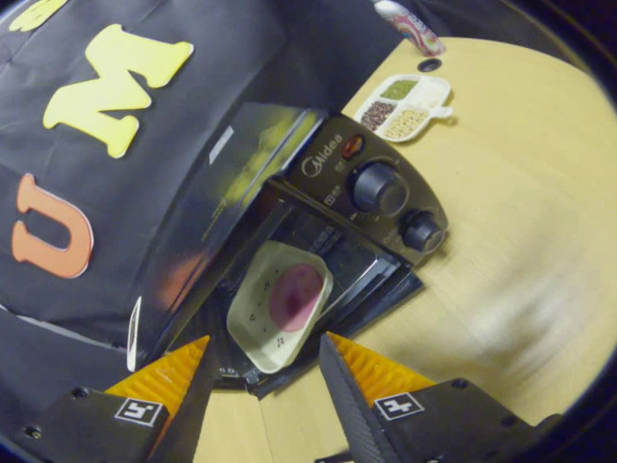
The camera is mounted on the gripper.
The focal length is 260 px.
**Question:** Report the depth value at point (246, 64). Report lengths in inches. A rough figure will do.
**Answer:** Maybe 17 inches.

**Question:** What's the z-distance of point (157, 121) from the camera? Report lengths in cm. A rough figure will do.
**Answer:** Around 46 centimeters.

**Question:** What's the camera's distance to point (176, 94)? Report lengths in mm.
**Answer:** About 434 millimeters.

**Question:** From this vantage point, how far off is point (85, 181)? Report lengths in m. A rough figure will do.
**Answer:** Close to 0.45 meters.

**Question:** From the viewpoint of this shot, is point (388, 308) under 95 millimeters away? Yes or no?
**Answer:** no

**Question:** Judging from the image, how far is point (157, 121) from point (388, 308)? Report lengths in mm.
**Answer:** Looks like 604 millimeters.

